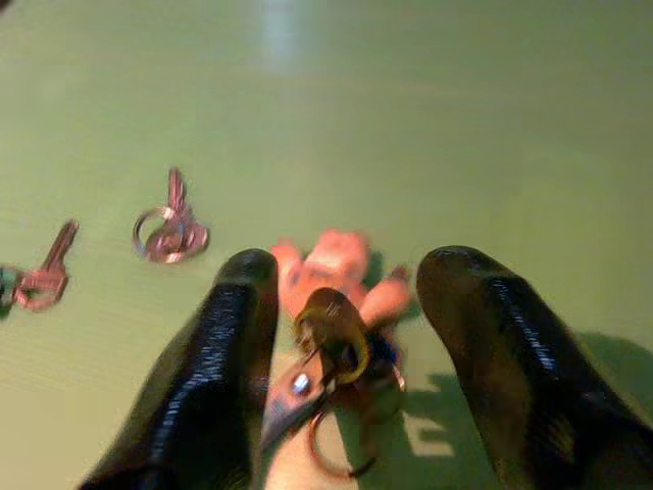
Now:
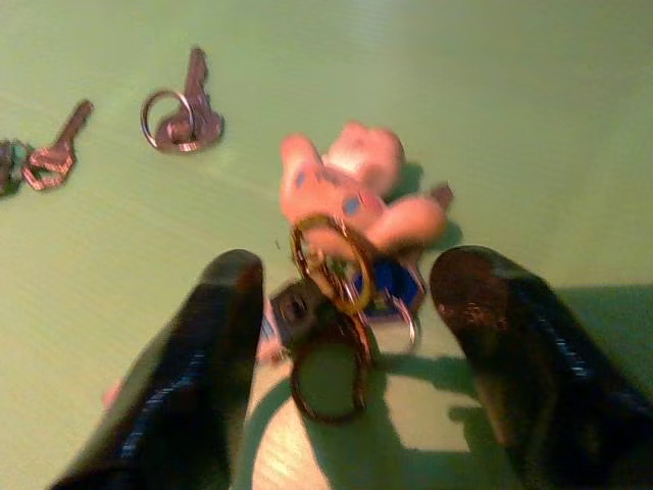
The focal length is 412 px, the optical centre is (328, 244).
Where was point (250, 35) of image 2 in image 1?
[220, 154]
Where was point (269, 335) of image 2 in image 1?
[283, 407]
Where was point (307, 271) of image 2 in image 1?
[312, 351]
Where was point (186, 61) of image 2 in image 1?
[165, 180]
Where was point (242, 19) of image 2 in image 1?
[211, 142]
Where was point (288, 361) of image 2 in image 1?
[301, 431]
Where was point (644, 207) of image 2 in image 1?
[543, 267]
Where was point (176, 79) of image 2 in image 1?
[158, 196]
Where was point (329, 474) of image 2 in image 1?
out of view
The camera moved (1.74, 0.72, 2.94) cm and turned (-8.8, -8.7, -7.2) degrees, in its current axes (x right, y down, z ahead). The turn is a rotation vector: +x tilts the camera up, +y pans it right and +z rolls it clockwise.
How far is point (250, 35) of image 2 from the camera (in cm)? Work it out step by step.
Match in image 1: (220, 154)
Lens distortion: small
With the camera's turn undone = (220, 154) rotated by (8.8, 8.7, 7.2) degrees = (297, 79)
Shift in x = 297 - 250 = 47 px
Pixels from centre = 297 - 328 = -31 px
Depth = (focal length * move right - pixels from centre * move ahead) / shift = (412 * 1.74 - (-31) * 2.94) / 47 = (716.88 - (-91.14)) / 47 = 808.02 / 47 = 17.2 cm
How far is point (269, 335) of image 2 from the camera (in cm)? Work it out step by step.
Match in image 1: (283, 407)
Lens distortion: small
With the camera's turn undone = (283, 407) rotated by (8.8, 8.7, 7.2) degrees = (331, 334)
Shift in x = 331 - 269 = 62 px
Pixels from centre = 331 - 328 = 3 px
Depth = (focal length * move right - pixels from centre * move ahead) / shift = (412 * 1.74 - 3 * 2.94) / 62 = (716.88 - 8.82) / 62 = 708.06 / 62 = 11.4 cm
